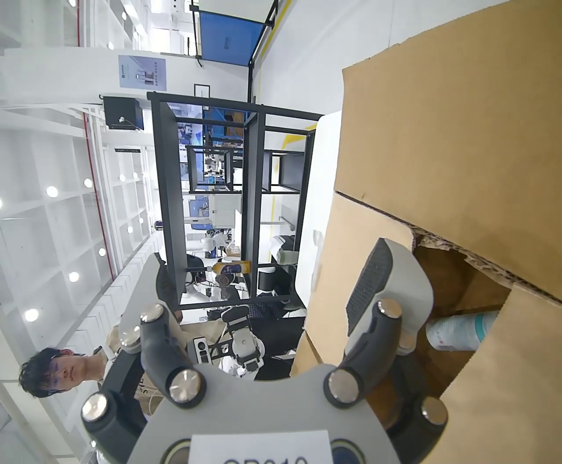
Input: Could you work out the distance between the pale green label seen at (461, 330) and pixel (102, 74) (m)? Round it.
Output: about 4.9 m
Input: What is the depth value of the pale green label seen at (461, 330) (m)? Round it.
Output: about 0.2 m
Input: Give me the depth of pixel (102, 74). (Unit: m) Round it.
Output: about 3.2 m
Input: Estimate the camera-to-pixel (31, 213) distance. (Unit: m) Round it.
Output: about 3.8 m
